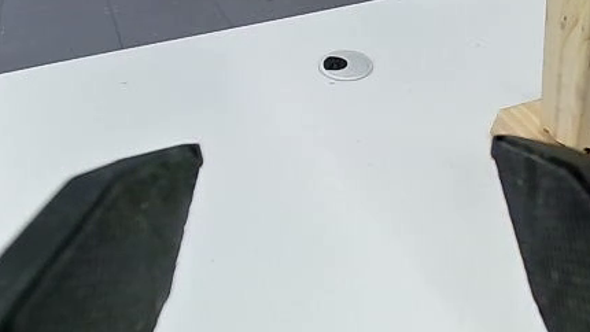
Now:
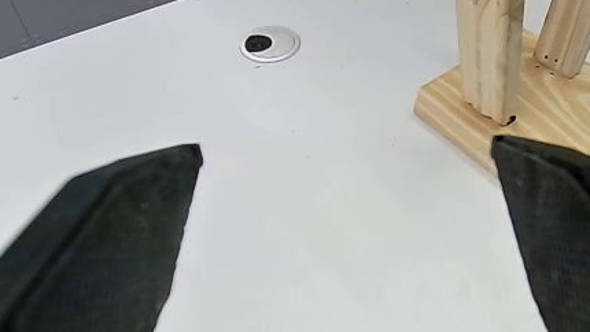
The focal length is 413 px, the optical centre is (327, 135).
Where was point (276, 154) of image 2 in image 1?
[340, 159]
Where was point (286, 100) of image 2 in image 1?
[354, 114]
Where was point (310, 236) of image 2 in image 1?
[365, 234]
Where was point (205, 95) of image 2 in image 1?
[282, 100]
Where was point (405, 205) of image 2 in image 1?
[459, 222]
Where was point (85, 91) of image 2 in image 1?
[182, 84]
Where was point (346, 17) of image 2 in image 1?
[419, 51]
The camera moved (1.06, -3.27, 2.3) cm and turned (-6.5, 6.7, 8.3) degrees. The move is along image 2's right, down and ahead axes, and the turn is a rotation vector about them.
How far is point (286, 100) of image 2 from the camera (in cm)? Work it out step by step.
Match in image 1: (354, 114)
Lens distortion: small
With the camera's turn undone = (354, 114) rotated by (6.5, -6.7, -8.3) degrees = (299, 66)
Disparity in y = 66 - 100 = -34 px
Pixels from centre = 66 - 135 = -69 px
Depth = (focal length × move down - pixels from centre × move ahead) / disparity = (413 × (-3.27) - (-69) × 2.3) / (-34) = (-1350.51 - (-158.7)) / (-34) = -1191.81 / (-34) = 35.1 cm
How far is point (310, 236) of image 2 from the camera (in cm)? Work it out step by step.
Match in image 1: (365, 234)
Lens distortion: small
With the camera's turn undone = (365, 234) rotated by (6.5, -6.7, -8.3) degrees = (327, 182)
Disparity in y = 182 - 236 = -54 px
Pixels from centre = 182 - 135 = 47 px
Depth = (focal length × move down - pixels from centre × move ahead) / disparity = (413 × (-3.27) - 47 × 2.3) / (-54) = (-1350.51 - 108.1) / (-54) = -1458.61 / (-54) = 27.0 cm
